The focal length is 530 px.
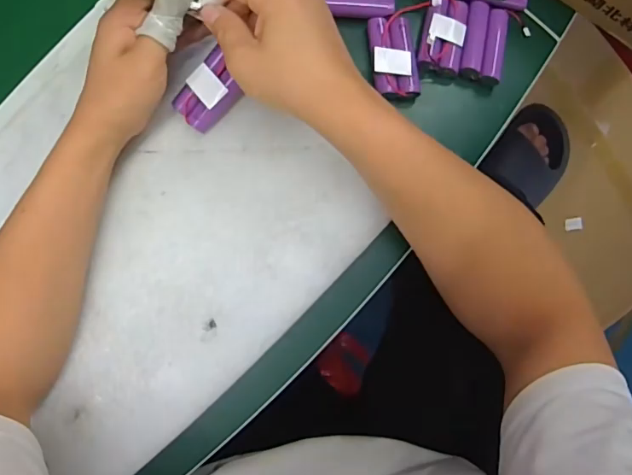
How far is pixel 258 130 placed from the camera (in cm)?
38.9

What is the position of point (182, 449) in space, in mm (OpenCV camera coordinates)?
(-94, 165, 371)

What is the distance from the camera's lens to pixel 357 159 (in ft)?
1.059

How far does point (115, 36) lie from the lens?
0.310 m

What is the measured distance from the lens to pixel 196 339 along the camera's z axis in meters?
0.374

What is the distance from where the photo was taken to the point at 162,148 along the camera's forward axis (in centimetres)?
38.6

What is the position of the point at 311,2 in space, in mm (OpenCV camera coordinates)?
(1, -139, 292)

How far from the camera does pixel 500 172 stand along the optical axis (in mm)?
789

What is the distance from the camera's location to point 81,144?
0.319 m

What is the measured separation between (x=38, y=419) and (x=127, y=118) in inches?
10.20

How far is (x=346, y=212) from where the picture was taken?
386mm

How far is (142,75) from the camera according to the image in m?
0.318

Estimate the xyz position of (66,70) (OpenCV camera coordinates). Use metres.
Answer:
(-0.215, -0.142, 0.399)
